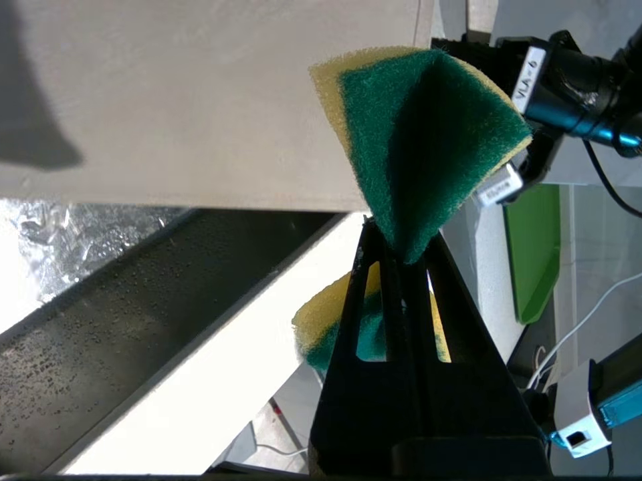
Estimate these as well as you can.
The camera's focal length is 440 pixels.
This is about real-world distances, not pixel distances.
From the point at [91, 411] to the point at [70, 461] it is 3.9 centimeters.
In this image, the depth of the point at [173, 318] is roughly 39.9 centimeters.
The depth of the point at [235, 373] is 38.1 centimeters.
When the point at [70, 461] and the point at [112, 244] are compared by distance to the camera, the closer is the point at [70, 461].
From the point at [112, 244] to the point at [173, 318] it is 14.4 centimeters.
